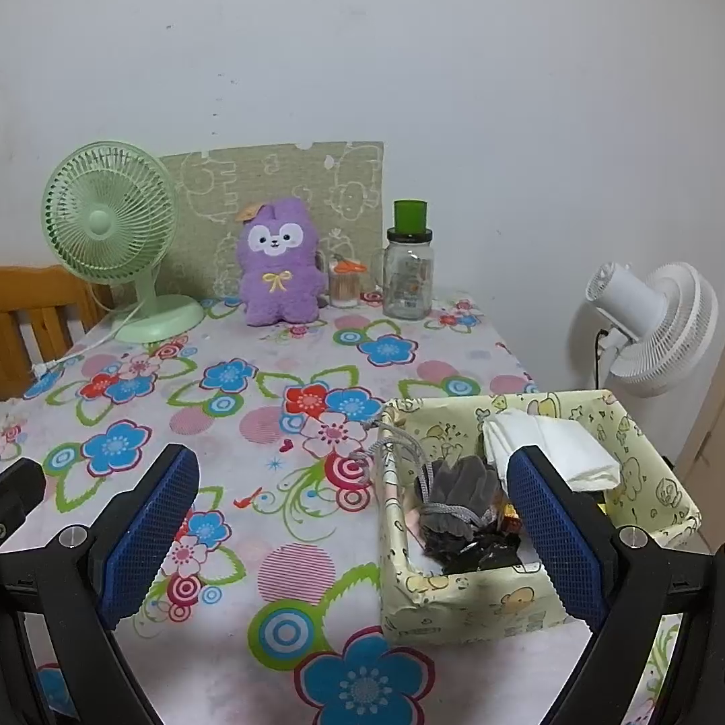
[request] Is the left half of the image free of the green desk fan?
[reply] no
[request] To carry something from the green desk fan over to the purple plush toy, which direction in the camera image does the arm travel, left or right?
[reply] right
